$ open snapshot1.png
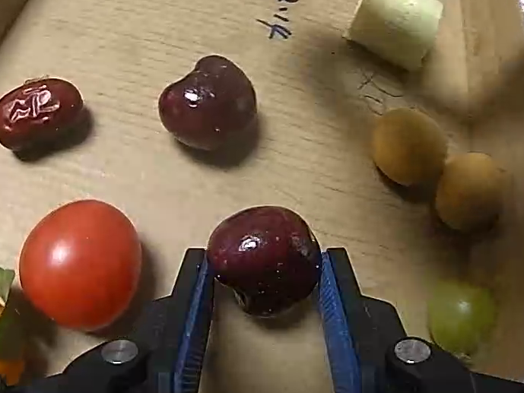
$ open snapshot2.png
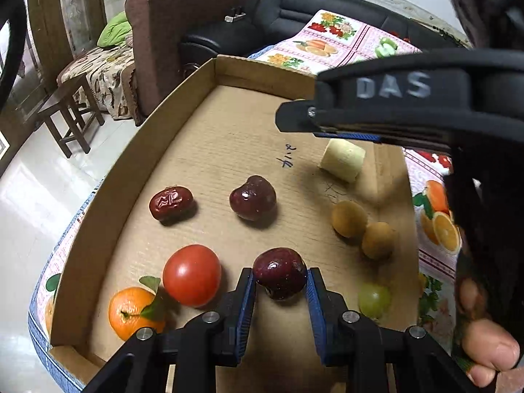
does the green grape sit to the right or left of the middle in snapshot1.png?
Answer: right
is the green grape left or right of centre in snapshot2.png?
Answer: right
